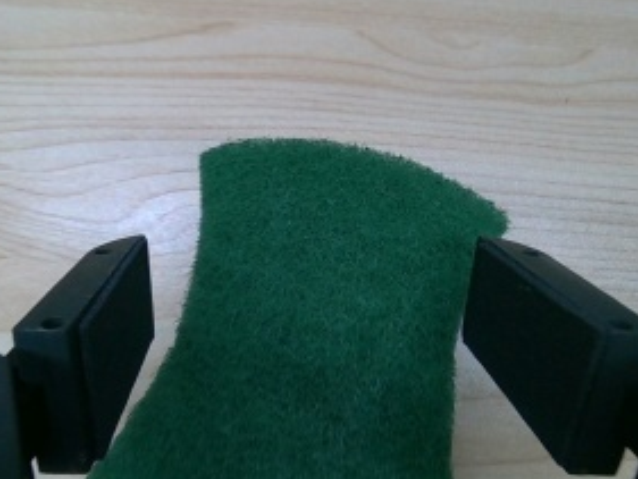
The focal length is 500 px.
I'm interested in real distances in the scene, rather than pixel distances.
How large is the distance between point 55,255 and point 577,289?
0.427 feet

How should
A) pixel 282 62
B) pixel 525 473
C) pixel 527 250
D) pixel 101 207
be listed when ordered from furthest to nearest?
1. pixel 282 62
2. pixel 101 207
3. pixel 525 473
4. pixel 527 250

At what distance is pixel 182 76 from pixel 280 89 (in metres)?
0.034

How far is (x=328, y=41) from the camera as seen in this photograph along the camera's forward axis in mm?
171

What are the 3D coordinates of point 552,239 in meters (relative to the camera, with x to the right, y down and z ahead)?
(0.065, 0.000, 0.146)

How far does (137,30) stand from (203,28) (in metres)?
0.024

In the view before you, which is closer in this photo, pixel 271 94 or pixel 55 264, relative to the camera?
pixel 55 264

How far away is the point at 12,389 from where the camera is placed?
0.058 metres

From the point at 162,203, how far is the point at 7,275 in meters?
0.049

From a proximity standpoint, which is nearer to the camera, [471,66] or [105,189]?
[105,189]

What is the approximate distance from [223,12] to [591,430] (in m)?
0.165

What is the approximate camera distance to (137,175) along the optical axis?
14.8cm

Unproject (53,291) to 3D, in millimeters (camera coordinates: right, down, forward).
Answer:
(-42, 8, 74)

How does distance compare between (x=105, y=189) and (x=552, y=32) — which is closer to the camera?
(x=105, y=189)

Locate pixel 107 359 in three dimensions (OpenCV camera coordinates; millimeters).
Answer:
(-33, 19, 73)

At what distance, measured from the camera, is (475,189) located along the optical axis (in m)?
0.151

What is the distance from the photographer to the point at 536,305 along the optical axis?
0.081 metres

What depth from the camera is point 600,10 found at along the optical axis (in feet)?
0.588

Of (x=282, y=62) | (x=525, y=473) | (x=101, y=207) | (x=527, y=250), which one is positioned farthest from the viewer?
(x=282, y=62)

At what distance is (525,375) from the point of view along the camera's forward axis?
8.4cm

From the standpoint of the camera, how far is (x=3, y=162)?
5.85 inches

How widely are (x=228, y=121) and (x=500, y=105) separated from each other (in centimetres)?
8.6

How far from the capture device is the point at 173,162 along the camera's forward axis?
0.151 m
